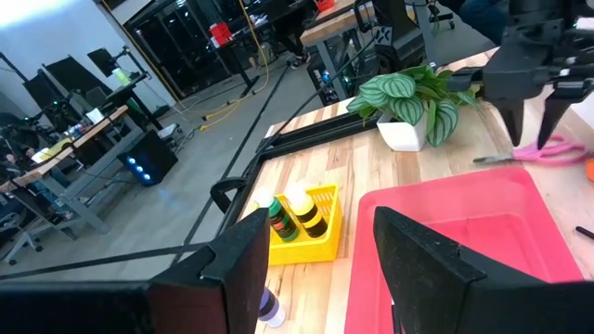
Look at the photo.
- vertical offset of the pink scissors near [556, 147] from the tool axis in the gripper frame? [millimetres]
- Down: 52 millimetres.
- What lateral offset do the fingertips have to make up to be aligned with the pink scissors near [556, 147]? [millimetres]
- Right: 332 millimetres.
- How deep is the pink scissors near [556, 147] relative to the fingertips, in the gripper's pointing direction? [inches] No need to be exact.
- 11 inches.
